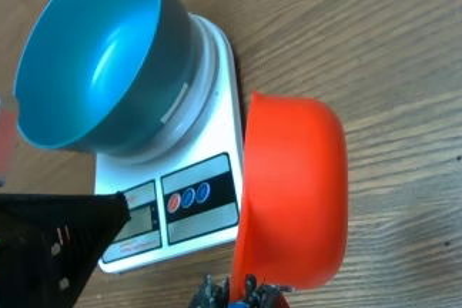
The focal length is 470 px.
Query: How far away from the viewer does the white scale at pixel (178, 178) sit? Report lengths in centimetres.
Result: 36.5 centimetres.
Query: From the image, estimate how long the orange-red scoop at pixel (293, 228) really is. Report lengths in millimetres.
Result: 53 millimetres.
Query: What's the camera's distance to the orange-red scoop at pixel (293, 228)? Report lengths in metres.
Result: 0.122 metres.
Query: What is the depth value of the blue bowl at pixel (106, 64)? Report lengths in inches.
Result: 16.9 inches.
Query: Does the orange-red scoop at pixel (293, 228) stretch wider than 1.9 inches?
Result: Nope.
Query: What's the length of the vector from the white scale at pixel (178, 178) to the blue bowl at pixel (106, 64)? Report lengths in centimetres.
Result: 14.2 centimetres.
